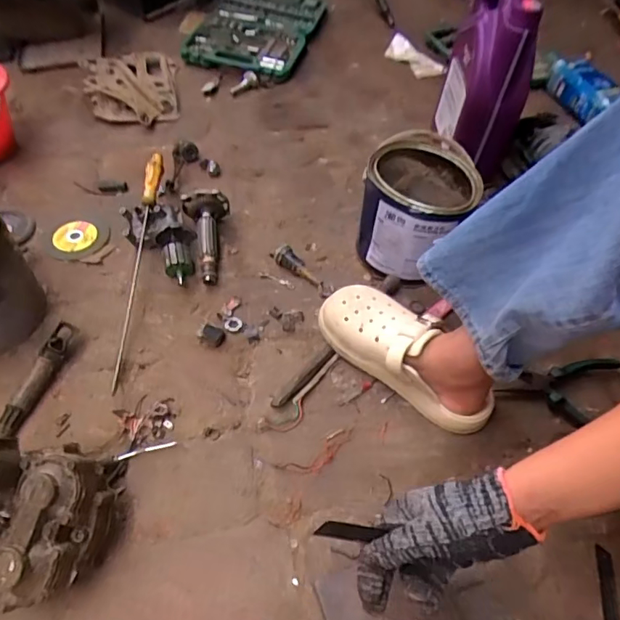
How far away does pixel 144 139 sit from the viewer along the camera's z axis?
0.90 m

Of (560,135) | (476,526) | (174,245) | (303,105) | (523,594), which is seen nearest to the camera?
(476,526)

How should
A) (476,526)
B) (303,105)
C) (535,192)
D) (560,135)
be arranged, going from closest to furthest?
1. (476,526)
2. (535,192)
3. (560,135)
4. (303,105)

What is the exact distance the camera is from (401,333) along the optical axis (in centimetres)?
62.2

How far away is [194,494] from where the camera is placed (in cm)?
58.8

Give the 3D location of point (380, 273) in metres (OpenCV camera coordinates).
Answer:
(0.106, -0.056, 0.773)

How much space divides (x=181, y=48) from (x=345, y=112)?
36.3 cm

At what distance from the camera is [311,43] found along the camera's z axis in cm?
108.9

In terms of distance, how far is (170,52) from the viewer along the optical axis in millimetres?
1030

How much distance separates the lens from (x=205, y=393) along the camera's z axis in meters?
0.65

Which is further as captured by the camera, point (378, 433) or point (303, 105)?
point (303, 105)

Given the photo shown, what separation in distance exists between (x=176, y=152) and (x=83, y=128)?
0.18 metres

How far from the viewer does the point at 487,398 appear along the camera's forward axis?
634mm

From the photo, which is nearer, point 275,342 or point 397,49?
point 275,342

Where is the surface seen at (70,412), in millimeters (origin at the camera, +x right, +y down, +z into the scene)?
(-295, 125, 625)

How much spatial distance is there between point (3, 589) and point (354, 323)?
1.459ft

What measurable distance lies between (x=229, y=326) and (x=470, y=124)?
0.58m

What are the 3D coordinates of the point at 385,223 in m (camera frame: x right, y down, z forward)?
(0.105, -0.120, 0.705)

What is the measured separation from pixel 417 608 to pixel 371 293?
1.181ft

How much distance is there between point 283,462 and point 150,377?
8.06 inches

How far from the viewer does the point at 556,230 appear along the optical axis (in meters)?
0.43

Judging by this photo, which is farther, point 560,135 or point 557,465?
point 560,135

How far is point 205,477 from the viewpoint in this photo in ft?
1.96
